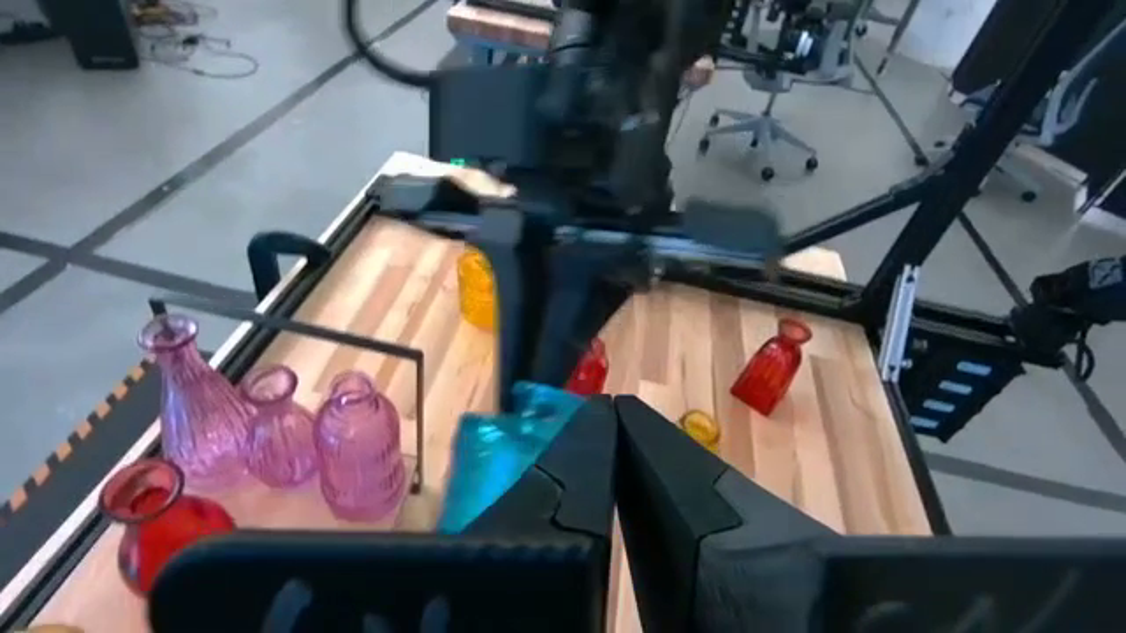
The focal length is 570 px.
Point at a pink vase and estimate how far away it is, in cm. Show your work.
Location: (358, 415)
Opposite edges: (316, 450), (398, 441)
Size in pixels = √((398 - 316)² + (450 - 441)²) = 82 px
Physical size ≈ 5.6 cm
Distance = focal length · physical size / size in pixels = 570 · 5.6 / 82 = 38.9 cm
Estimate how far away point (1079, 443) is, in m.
2.005
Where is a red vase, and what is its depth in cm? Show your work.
Location: (760, 387)
Opposite edges: (748, 405), (802, 323)
Size in pixels = √((802 - 748)² + (405 - 323)²) = 98 px
Physical size ≈ 11.4 cm
Distance = focal length · physical size / size in pixels = 570 · 11.4 / 98 = 66.3 cm
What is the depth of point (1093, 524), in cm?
174.9
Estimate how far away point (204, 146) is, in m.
2.432
